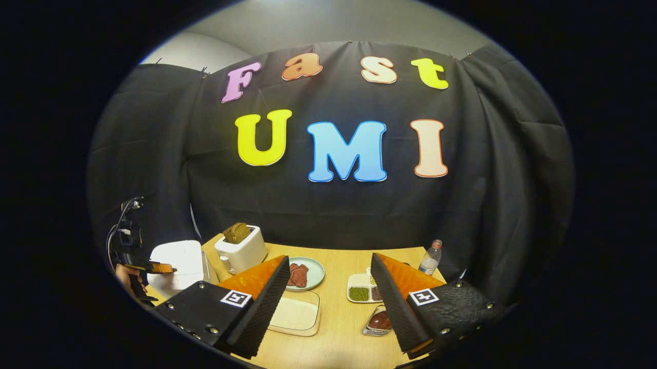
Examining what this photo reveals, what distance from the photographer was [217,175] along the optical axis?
762 millimetres

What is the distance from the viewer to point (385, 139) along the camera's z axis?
2.143ft

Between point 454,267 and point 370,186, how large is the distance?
71.4 cm

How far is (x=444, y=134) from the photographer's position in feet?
1.99

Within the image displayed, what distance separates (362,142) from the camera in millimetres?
666

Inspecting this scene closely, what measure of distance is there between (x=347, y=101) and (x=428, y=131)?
0.41 metres

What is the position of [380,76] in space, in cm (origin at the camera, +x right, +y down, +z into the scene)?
(25.2, -63.5, 60.7)

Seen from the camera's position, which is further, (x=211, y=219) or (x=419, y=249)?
(x=211, y=219)

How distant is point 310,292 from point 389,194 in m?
0.55

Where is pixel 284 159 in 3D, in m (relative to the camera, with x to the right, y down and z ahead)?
(-0.203, -0.150, 0.715)

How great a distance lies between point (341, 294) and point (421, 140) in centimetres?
77.1

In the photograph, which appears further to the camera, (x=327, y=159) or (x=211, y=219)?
(x=211, y=219)

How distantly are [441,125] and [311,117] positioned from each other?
62.5 cm

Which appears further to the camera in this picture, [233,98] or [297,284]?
[233,98]

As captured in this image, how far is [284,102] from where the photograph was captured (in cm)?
67.3

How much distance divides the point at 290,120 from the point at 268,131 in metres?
0.12

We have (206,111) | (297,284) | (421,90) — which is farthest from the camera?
(206,111)

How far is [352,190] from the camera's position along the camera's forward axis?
2.312 feet

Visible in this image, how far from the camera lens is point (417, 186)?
2.194ft

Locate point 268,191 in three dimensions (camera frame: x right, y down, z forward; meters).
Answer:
(-0.293, 0.017, 0.749)

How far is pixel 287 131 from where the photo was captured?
0.69m

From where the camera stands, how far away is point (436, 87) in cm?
56.7

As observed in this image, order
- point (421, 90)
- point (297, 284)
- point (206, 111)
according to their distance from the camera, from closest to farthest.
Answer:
1. point (297, 284)
2. point (421, 90)
3. point (206, 111)
